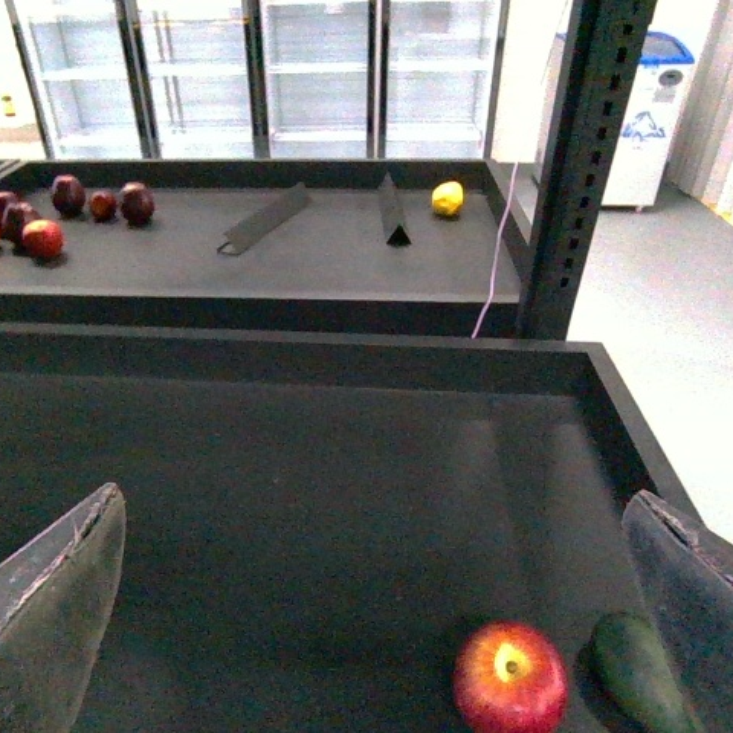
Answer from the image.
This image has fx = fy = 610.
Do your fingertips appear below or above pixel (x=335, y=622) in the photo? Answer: above
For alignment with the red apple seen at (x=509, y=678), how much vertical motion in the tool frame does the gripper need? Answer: down 32.3 centimeters
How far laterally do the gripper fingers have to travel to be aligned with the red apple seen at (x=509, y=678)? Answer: right 12.0 centimeters
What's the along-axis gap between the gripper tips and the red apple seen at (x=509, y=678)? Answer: 18.1 centimeters
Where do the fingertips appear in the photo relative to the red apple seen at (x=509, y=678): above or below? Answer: above
